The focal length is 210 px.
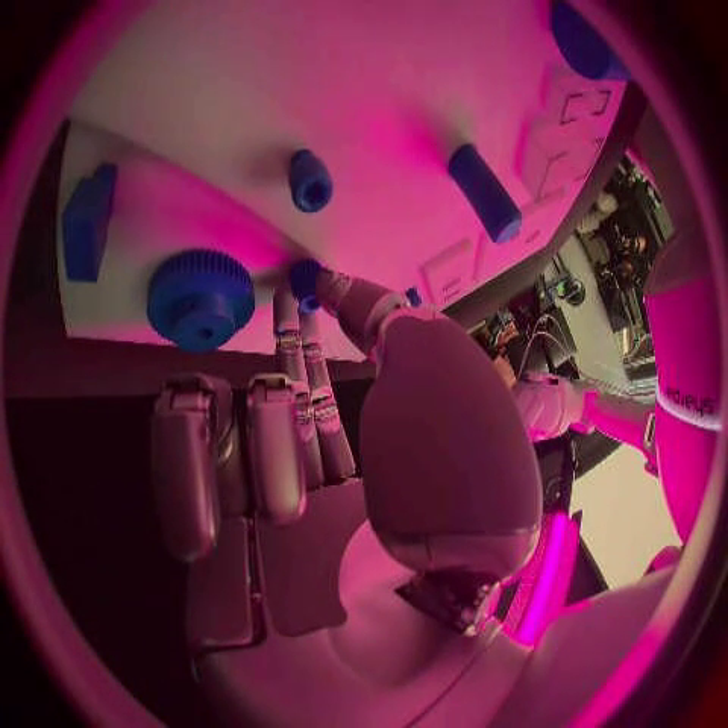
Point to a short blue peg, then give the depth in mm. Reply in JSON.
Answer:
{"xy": [310, 181], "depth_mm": 49}

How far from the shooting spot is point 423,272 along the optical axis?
17.5cm

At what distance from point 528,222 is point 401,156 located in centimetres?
18.1

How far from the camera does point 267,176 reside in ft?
0.18

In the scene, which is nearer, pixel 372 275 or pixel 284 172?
pixel 284 172

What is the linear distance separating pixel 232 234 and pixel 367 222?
0.07 m

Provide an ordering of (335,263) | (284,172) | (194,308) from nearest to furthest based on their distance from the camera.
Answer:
(284,172)
(194,308)
(335,263)

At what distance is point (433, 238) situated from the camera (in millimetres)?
133

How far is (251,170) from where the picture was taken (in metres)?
0.05

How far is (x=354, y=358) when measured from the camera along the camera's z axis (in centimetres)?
35.5

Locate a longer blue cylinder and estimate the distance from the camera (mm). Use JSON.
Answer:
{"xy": [484, 191], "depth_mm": 64}

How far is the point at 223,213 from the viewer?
0.203 feet

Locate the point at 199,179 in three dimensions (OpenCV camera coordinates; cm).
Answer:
(-5.0, -4.7, 4.3)

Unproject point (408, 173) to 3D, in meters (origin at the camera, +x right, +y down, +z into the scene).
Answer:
(0.023, -0.068, 0.075)

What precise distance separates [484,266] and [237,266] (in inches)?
10.00

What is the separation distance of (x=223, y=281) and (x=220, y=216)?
0.03 meters

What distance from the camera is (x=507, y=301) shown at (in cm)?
49.4

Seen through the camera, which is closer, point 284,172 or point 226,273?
point 284,172

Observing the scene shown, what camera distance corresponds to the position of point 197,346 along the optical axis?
0.10 m
